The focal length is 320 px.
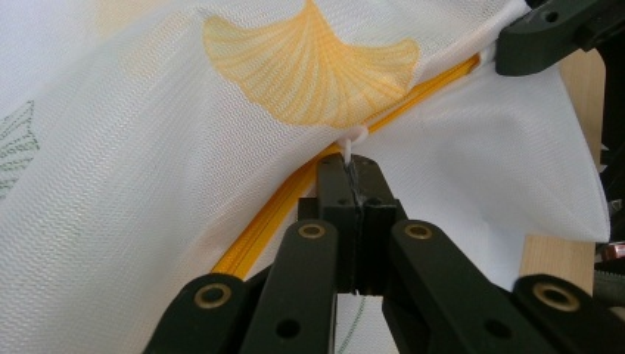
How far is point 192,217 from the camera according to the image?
90 millimetres

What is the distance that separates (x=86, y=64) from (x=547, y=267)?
0.791 feet

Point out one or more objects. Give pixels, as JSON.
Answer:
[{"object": "orange zipper", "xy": [295, 199]}]

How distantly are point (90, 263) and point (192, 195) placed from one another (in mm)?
29

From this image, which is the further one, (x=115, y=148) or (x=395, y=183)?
(x=395, y=183)

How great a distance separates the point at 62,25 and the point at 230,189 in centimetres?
9.0

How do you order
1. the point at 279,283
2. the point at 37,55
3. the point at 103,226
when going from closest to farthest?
the point at 279,283, the point at 103,226, the point at 37,55

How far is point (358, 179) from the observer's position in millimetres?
91

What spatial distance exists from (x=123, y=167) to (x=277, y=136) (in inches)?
1.63

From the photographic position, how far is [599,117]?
10.67 inches

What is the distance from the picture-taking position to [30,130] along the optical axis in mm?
85

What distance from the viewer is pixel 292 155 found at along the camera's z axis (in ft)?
0.317

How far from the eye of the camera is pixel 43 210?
0.074 metres

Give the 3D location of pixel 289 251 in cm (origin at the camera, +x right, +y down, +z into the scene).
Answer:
(-0.4, 1.6, 6.7)

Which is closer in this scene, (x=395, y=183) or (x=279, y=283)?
(x=279, y=283)

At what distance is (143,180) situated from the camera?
0.272 feet

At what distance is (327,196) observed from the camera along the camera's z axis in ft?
0.275

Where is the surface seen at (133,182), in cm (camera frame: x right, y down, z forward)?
(-4.6, 0.2, 8.2)
